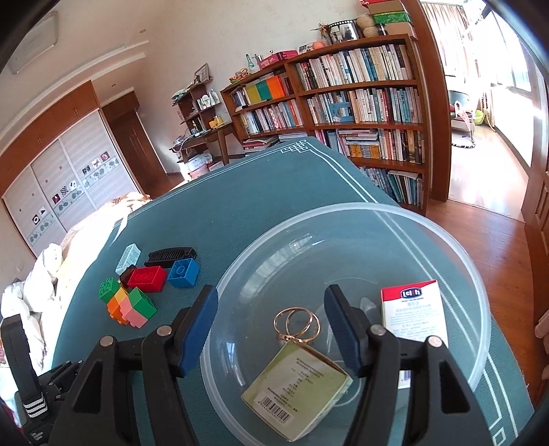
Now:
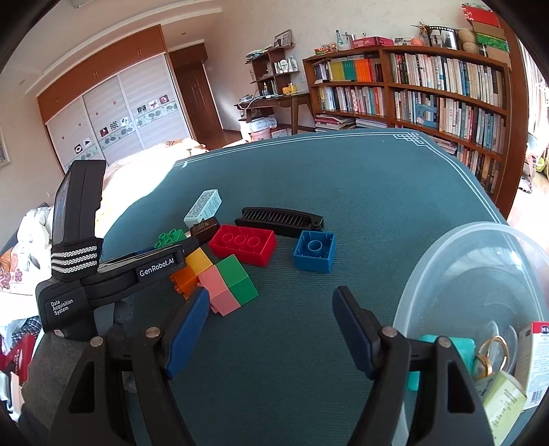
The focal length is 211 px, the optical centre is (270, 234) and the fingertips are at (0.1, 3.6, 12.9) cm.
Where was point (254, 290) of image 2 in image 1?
[152, 307]
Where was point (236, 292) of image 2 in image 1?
[140, 310]
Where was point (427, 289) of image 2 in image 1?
[242, 284]
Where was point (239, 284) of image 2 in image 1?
[138, 305]
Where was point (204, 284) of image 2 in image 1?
[121, 309]
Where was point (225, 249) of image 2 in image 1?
[134, 285]
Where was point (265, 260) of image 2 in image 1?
[158, 286]
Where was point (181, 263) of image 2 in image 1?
[112, 298]
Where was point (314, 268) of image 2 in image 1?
[182, 285]
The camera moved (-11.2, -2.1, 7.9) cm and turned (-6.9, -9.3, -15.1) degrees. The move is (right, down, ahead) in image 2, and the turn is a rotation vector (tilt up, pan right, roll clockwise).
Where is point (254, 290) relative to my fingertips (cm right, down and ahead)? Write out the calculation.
In image 1: (152, 307)
Lens distortion: too large to triangulate
Estimated depth ≈ 17.2 cm
Right of the camera ≈ -1.4 cm
Down from the camera ≈ 4.7 cm
Offset = (right, down, depth) - fingertips = (-1.4, 4.7, 17.2) - (0.1, 3.6, 12.9) = (-1.5, 1.1, 4.3) cm
Between the fingers? no
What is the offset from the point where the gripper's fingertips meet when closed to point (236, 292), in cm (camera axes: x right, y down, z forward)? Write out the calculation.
In image 1: (140, 310)
Lens distortion: too large to triangulate
Estimated depth ≈ 16.3 cm
Right of the camera = (x - centre x) * depth / focal length = (236 - 270) * 16.3 / 211 = -2.6 cm
Down from the camera = (y - centre y) * depth / focal length = (292 - 234) * 16.3 / 211 = 4.5 cm
Offset = (right, down, depth) - fingertips = (-2.6, 4.5, 16.3) - (0.1, 3.6, 12.9) = (-2.7, 0.9, 3.4) cm
Between the fingers? no
